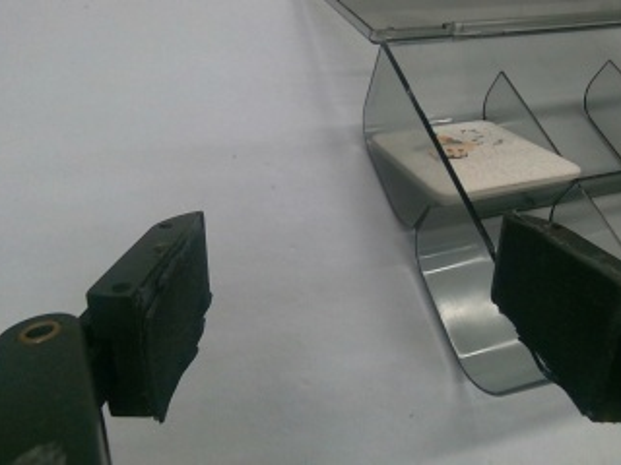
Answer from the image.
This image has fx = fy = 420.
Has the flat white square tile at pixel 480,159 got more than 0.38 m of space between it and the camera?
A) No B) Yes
A
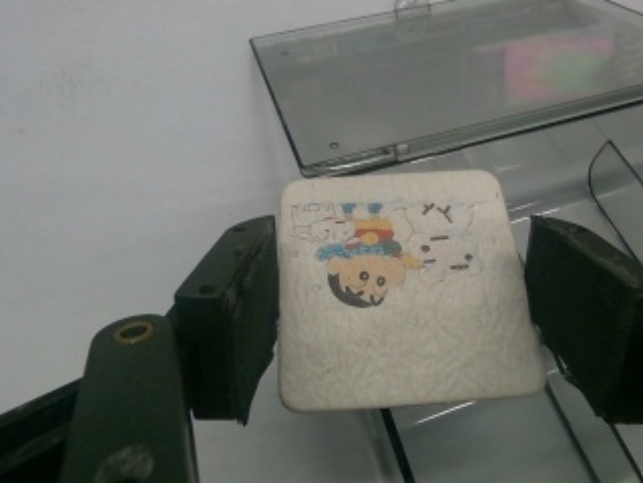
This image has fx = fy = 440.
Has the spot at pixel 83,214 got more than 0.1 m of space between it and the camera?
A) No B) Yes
B
